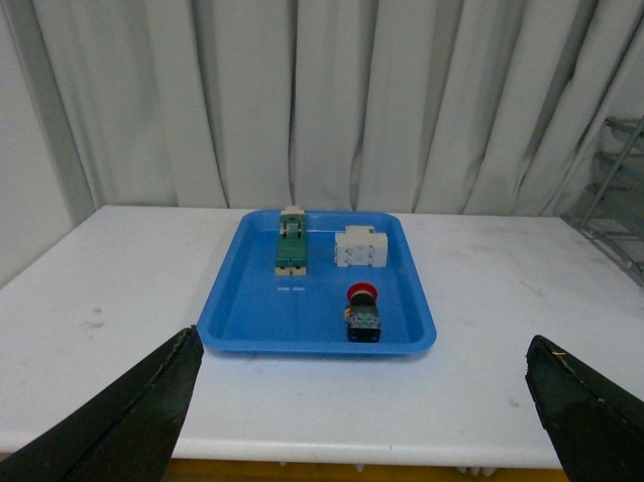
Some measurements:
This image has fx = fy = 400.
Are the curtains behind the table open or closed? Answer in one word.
Closed

In this image, which is closer: the point at column 65, row 343 or the point at column 290, row 254?
point at column 65, row 343

Give the depth of the white blocky breaker @ column 361, row 247 relative to the camera. [cm] Leave out the unit.
58.7

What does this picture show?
A blue tray holding three small electrical-looking parts sits on a white table in front of pale grey curtains, with two dark gripper fingers in the foreground.

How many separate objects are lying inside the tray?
Three objects

Compared to the point @ column 362, row 313, how much farther from the lens is the green-topped beige switch @ column 292, row 241? [cm] Leave out the unit.
13.8

What's the depth of the point at column 622, row 262 in this frame? [cm] Leave out the unit.
62.6

